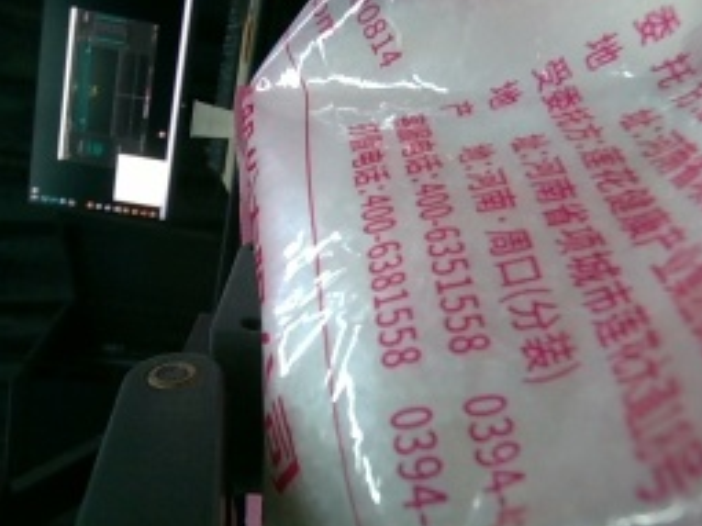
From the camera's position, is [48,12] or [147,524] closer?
[147,524]

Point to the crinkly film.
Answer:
(585, 315)

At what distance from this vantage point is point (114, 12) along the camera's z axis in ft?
5.586

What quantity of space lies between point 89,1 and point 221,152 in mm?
658

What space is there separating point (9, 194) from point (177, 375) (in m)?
2.235

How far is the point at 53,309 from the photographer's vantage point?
2.099 meters

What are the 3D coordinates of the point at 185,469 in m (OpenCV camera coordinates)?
(-0.018, 0.023, 0.065)

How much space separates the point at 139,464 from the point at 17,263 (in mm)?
2294

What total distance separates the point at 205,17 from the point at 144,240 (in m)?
0.679

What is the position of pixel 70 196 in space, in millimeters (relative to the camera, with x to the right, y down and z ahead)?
(-837, -196, 1764)

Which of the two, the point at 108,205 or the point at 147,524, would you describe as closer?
the point at 147,524

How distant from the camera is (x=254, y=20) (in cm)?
126.2

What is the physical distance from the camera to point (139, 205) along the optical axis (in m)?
1.779

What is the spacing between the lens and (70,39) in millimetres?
1688

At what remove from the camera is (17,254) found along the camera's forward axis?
2.048 m

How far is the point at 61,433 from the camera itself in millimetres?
1594

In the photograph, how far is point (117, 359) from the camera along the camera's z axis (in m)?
1.762

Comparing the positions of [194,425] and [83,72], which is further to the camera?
[83,72]
